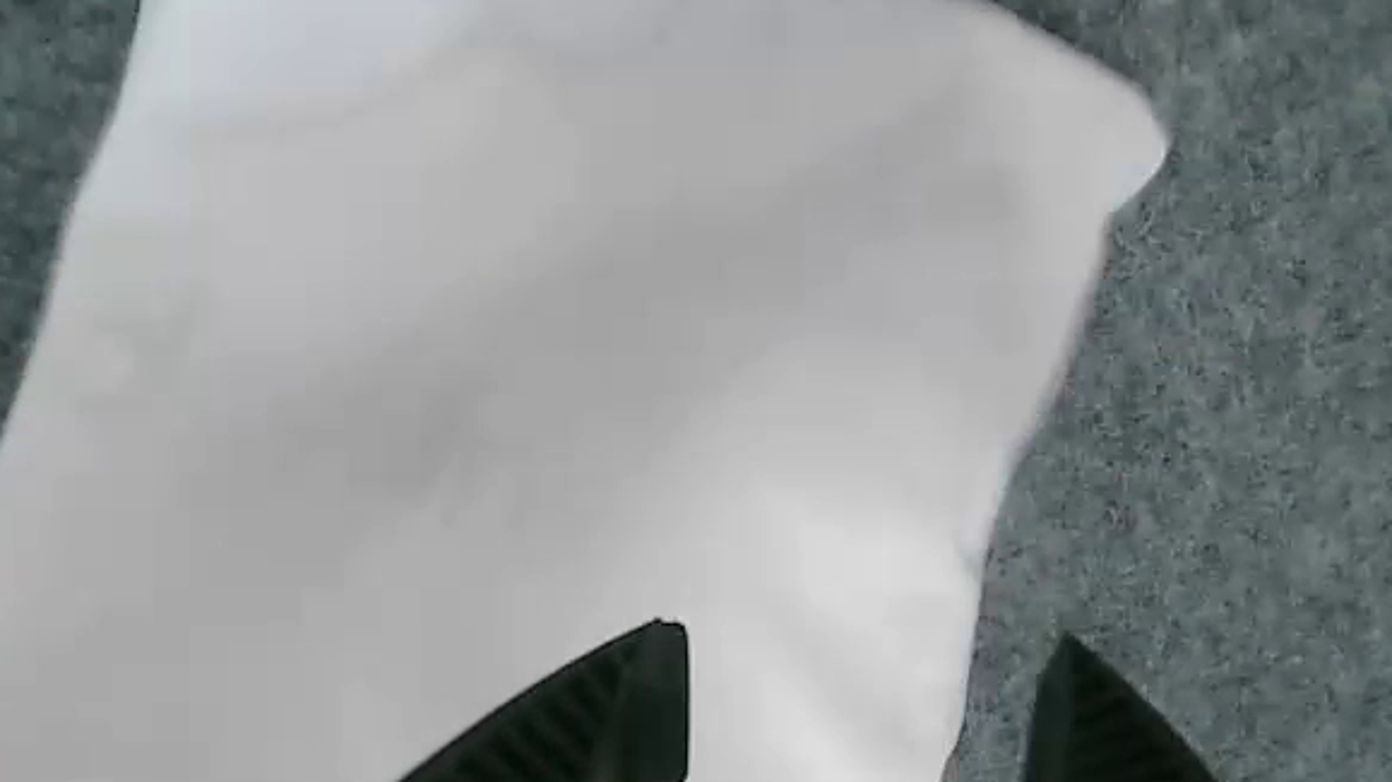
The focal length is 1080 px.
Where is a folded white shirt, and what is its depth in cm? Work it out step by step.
Position in the image: (515, 388)
Endpoints: (45, 322), (980, 585)
Span in pixels = √((980 − 45)² + (585 − 322)²) = 971 px
Real span ≈ 15.7 cm
Depth = focal length × real span / span in pixels = 1080 × 15.7 / 971 = 17.5 cm
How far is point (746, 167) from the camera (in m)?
0.178
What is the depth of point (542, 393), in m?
0.174
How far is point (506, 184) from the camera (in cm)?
16.7
